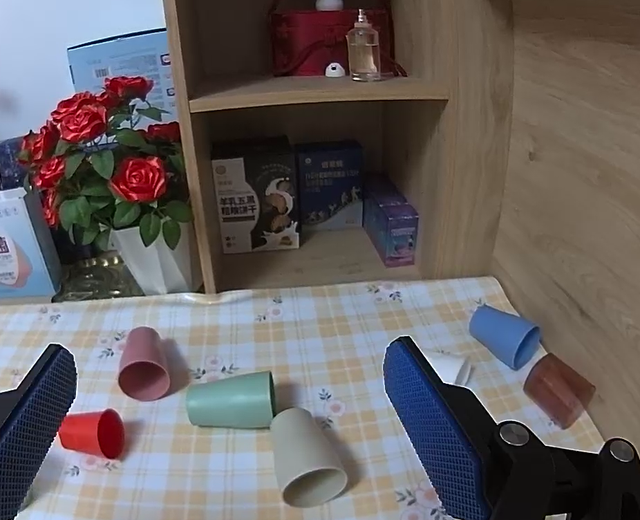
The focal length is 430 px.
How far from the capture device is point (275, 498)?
0.423 m

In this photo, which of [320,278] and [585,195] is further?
[320,278]

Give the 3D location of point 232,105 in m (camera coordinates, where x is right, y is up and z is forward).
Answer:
(-0.121, 0.225, 0.583)

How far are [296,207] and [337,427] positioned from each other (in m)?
0.520

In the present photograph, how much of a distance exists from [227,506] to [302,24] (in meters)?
0.791

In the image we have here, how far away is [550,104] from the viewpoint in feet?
1.810

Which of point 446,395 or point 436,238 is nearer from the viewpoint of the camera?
point 446,395

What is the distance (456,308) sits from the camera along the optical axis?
0.728 m

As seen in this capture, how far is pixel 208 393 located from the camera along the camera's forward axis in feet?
1.604

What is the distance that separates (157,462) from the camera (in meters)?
0.450

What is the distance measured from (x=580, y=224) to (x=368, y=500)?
1.489ft

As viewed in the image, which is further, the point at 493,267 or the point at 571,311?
the point at 493,267

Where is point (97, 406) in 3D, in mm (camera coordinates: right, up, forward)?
(-301, -213, 515)

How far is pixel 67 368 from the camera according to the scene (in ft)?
0.319

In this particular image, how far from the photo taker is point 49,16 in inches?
28.80

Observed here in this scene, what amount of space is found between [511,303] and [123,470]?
68.1cm

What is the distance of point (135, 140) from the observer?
55.1 cm

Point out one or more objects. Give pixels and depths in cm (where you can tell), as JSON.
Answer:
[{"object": "red cup", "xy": [92, 433], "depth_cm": 41.3}, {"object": "rose pot", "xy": [157, 255]}, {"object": "green cup", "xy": [231, 399], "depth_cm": 48.1}, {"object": "beige cup", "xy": [307, 458], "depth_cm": 40.2}, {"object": "pink cup", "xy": [145, 363]}]
